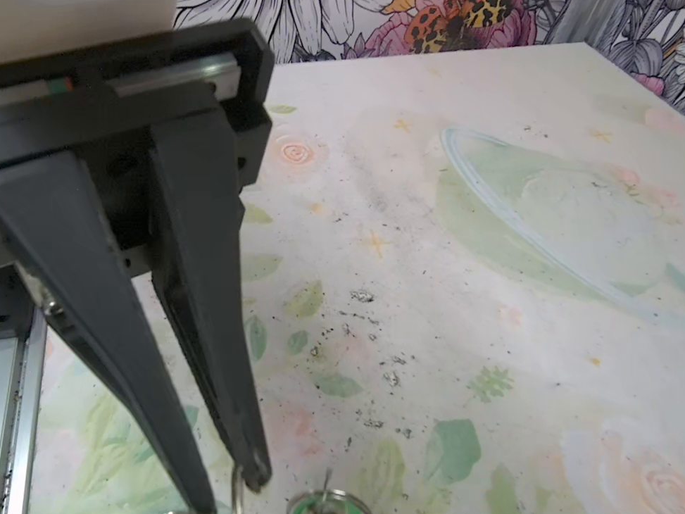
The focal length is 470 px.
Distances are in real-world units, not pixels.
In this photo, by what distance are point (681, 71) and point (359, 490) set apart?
677mm

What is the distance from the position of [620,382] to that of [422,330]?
0.455ft

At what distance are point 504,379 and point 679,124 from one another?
44.6 centimetres

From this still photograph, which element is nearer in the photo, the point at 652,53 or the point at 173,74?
the point at 173,74

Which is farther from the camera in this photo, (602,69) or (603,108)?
(602,69)

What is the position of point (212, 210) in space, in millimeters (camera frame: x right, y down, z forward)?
(-31, -10, 108)

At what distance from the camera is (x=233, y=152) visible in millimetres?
114

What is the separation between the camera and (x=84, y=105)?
0.331ft

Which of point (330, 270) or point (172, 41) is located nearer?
point (172, 41)

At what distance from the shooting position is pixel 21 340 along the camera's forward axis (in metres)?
0.307

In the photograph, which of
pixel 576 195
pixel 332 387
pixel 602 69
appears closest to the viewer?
pixel 332 387

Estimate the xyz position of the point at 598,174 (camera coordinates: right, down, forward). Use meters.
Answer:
(0.251, -0.077, 0.558)

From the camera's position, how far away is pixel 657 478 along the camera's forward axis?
0.339 metres

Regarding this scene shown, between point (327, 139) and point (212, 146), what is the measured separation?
42.7 centimetres

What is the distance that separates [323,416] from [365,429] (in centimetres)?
2.8

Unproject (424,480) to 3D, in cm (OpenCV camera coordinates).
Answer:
(4.7, 12.9, 30.3)

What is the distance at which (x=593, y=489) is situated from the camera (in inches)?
12.73

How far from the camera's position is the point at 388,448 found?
31.2 cm

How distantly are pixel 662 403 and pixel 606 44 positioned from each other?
58.5 cm

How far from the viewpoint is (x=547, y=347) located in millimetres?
392

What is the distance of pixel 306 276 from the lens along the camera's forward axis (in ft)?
1.294

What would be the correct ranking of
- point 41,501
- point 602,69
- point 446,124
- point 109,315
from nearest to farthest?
point 109,315 → point 41,501 → point 446,124 → point 602,69

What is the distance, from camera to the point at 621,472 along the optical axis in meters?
0.336
